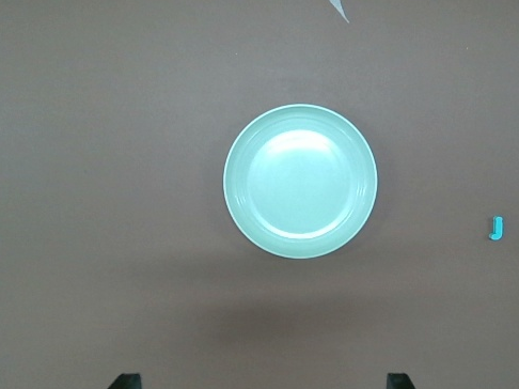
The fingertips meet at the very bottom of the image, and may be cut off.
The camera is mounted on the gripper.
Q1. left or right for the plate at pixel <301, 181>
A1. Right for the plate at pixel <301, 181>.

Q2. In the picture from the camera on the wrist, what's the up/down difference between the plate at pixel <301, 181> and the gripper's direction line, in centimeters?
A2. Roughly 8.7 cm up.

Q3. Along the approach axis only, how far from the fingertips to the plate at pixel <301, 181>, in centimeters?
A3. The plate at pixel <301, 181> is 39.7 cm ahead.

